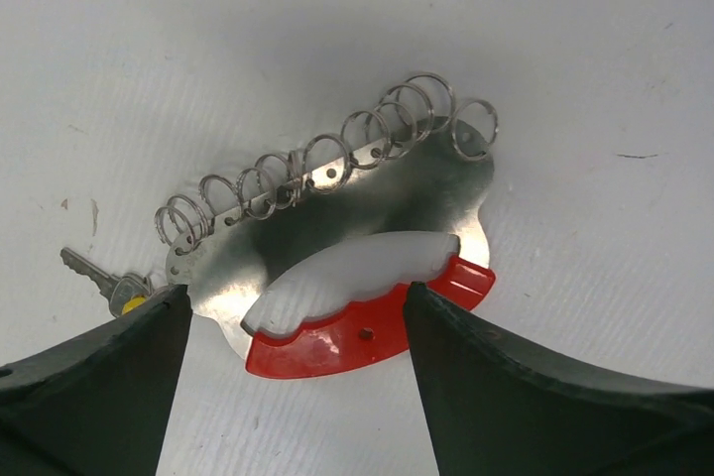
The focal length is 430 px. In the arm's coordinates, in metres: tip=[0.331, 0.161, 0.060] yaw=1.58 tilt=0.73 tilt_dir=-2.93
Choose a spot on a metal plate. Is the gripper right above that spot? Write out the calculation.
Metal plate: pixel (433, 193)
Going straight down, the gripper lands at: (313, 266)
Error right in the image ≈ 0.050 m
Error up in the image ≈ 0.033 m
Image right, in the arm's axes = (cos(yaw), sin(yaw)) = (cos(1.58), sin(1.58)) = (-0.009, 1.000)
Image up, in the arm's axes = (-sin(yaw), cos(yaw)) = (-1.000, -0.009)
Move = error right × image right + error up × image up = 0.050 × (-0.009, 1.000) + 0.033 × (-1.000, -0.009) = (-0.033, 0.050) m
Goal = tip + move = (0.331, 0.161) + (-0.033, 0.050) = (0.298, 0.211) m
Length of the move = √((-0.033)² + 0.050²) = 0.060 m
Lined up (within 0.02 m)? 0.060 ≥ 0.02, so no
